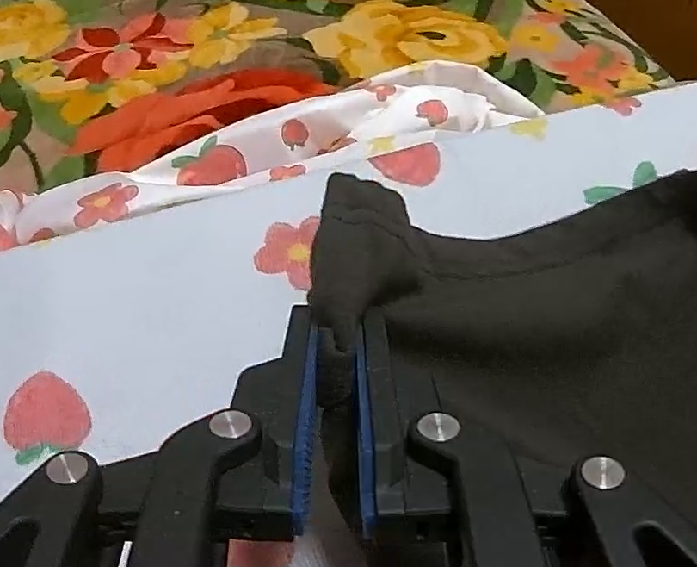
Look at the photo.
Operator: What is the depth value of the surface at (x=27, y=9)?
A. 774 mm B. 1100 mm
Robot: A. 774 mm
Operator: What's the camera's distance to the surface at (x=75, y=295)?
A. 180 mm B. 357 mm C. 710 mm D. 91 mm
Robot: A. 180 mm
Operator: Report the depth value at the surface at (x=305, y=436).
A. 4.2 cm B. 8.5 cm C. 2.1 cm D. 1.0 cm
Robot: B. 8.5 cm
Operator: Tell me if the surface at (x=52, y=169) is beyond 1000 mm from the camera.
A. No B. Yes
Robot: A. No
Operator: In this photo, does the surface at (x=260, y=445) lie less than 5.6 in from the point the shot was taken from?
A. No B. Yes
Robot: B. Yes
